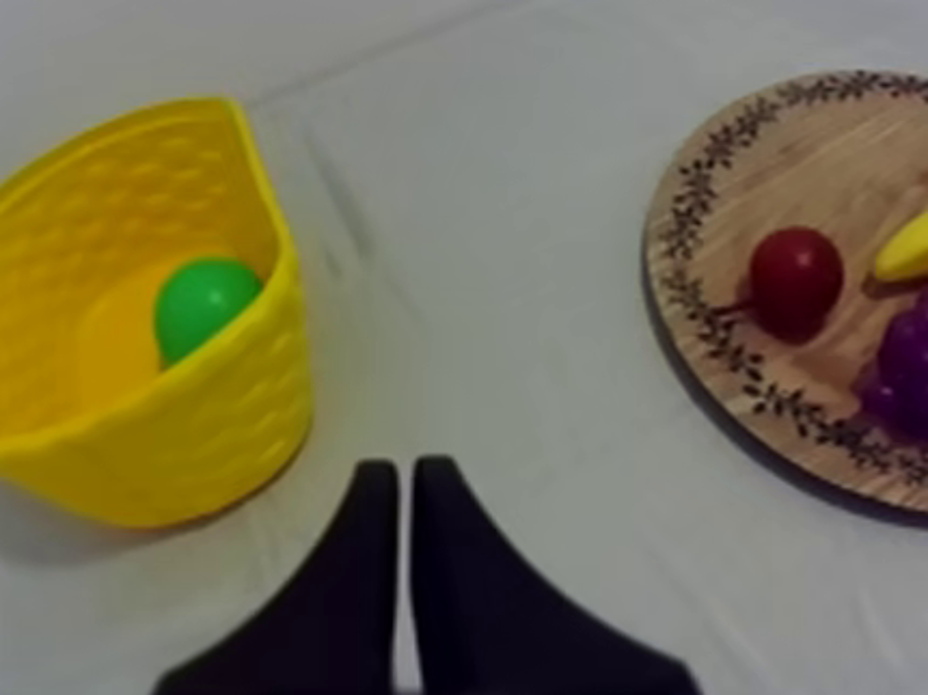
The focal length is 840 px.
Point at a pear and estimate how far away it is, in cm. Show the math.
Position in the image: (201, 307)
Edge pixels: (155, 333), (245, 265)
Size in the image = sqrt((245 - 155)^2 + (333 - 265)^2) = 113 px
Actual size ≈ 6.2 cm
Depth = focal length * actual size / size in the image = 840 * 6.2 / 113 = 46.1 cm
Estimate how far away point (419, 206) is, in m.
0.539
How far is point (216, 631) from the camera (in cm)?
38.7
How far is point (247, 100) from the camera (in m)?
0.661
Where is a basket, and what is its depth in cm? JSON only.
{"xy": [100, 443], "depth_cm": 34.0}
